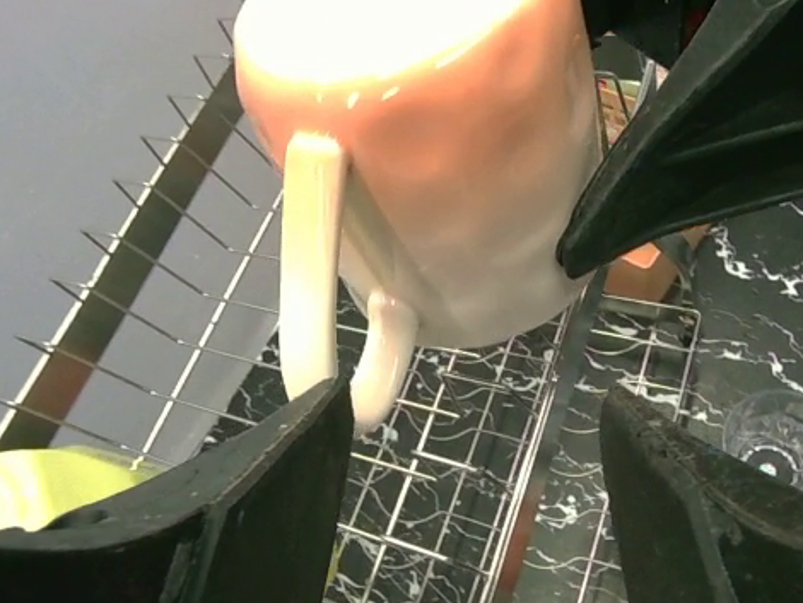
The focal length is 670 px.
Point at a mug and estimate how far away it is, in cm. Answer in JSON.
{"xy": [414, 72], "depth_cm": 13.1}
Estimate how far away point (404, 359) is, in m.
0.179
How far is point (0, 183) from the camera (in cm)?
49.7
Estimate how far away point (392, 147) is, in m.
0.139
